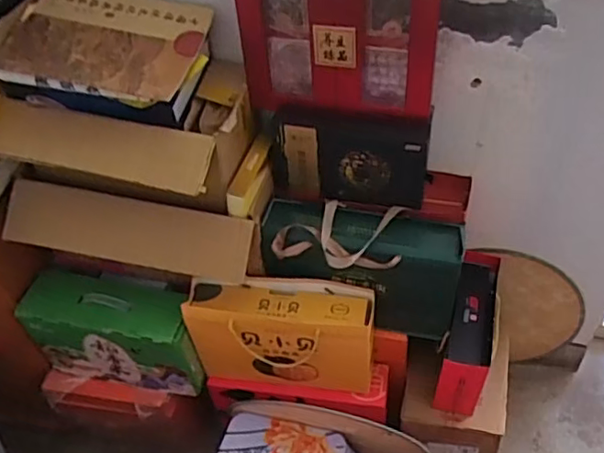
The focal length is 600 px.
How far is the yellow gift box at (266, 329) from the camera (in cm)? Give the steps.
Endpoints: (184, 323), (373, 341)
True size ~ 37.9 cm
Size in pixels = sqrt((373 - 184)**2 + (341 - 323)**2) = 190 px
Distance = focal length * true size / size in pixels = 600 * 37.9 / 190 = 119.7 cm
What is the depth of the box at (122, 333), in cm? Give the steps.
Endpoints: (15, 314), (195, 350)
True size ~ 37.5 cm
Size in pixels = sqrt((195 - 15)**2 + (350 - 314)**2) = 184 px
Distance = focal length * true size / size in pixels = 600 * 37.5 / 184 = 122.3 cm
